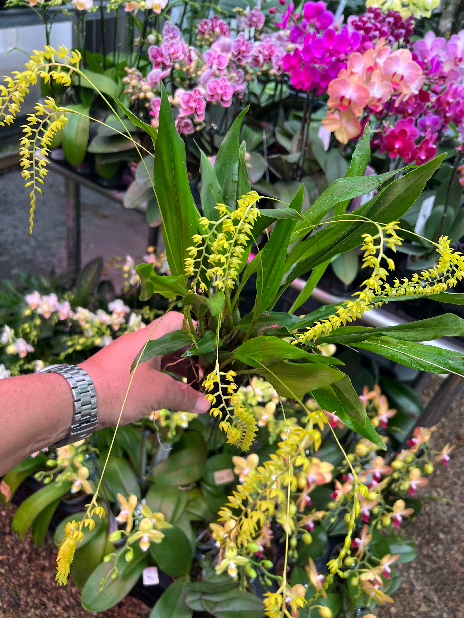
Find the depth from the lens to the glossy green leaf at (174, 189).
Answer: Depth: 51.4 cm.
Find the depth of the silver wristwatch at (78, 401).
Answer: Depth: 58.6 cm.
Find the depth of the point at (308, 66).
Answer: Depth: 73.0 cm.
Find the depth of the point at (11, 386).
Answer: Depth: 54.7 cm.
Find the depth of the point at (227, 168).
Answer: Depth: 56.6 cm.
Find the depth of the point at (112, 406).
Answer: Depth: 61.0 cm.
